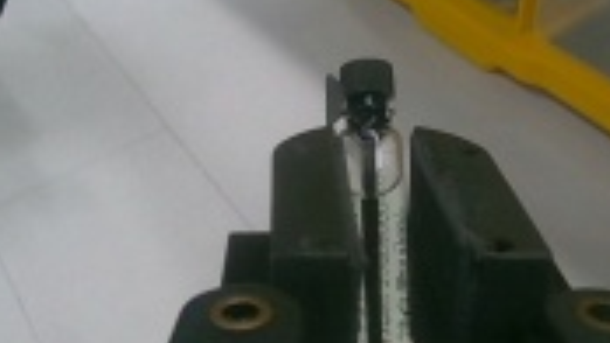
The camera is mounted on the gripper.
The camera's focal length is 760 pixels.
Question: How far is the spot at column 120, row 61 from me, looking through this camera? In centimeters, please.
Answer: 40.0 centimeters

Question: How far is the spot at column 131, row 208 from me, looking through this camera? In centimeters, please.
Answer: 32.6 centimeters

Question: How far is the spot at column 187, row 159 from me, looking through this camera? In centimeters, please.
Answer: 34.5 centimeters

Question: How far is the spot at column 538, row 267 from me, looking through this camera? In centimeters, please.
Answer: 7.4 centimeters

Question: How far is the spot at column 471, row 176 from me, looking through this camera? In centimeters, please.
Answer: 8.8 centimeters

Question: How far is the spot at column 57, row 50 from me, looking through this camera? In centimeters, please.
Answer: 41.0 centimeters

